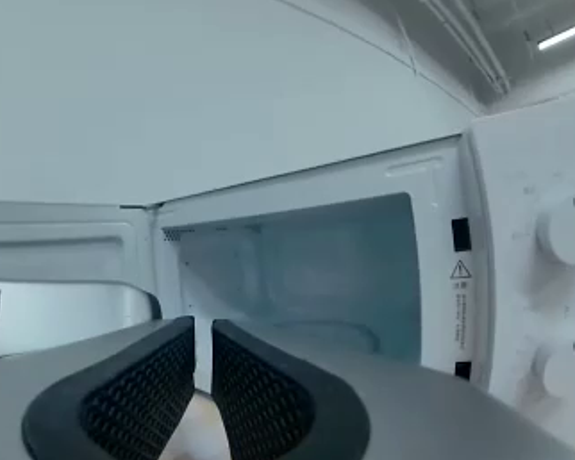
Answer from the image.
Prompt: What's the difference between how far the surface at column 397, row 6 is and how far the surface at column 309, row 91 is from the camera? Round it.
Response: 45 inches

Prompt: What depth does the camera see the surface at column 249, row 43 at? Round it.
Response: 38 inches

Prompt: Between the surface at column 433, row 197 and the surface at column 438, row 280, what's the distance? Round it.
Response: 2 inches

Prompt: The surface at column 49, row 18 is further than the surface at column 433, row 197 by how much? Round it.
Response: 10 inches

